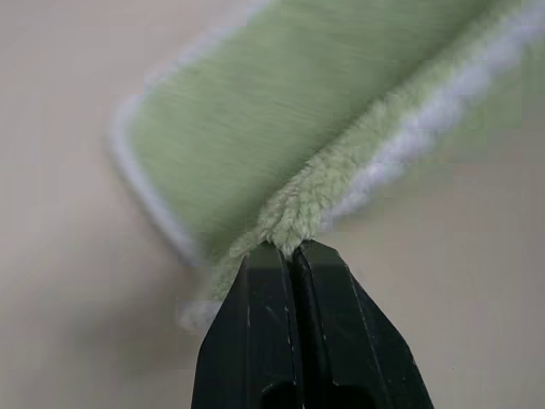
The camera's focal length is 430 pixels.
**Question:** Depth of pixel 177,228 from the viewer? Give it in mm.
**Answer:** Somewhere near 189 millimetres.

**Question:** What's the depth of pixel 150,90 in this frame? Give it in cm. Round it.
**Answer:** It's roughly 23 centimetres from the lens.

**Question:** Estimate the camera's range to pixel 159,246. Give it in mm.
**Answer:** 187 millimetres or so.

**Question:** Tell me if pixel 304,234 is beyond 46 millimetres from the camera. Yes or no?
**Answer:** yes

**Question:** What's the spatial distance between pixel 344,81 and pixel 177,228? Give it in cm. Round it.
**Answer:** ~10 centimetres

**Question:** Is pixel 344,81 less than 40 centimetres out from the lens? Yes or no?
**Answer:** yes

